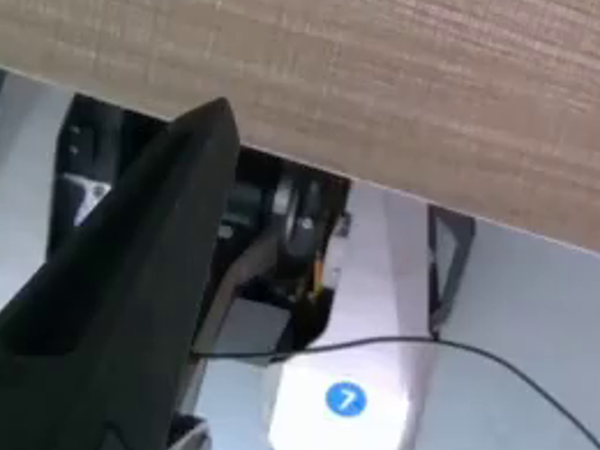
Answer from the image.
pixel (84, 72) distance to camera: 0.26 m
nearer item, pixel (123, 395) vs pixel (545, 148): pixel (123, 395)
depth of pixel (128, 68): 0.26 m
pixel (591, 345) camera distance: 1.10 m
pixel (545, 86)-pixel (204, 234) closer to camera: pixel (204, 234)
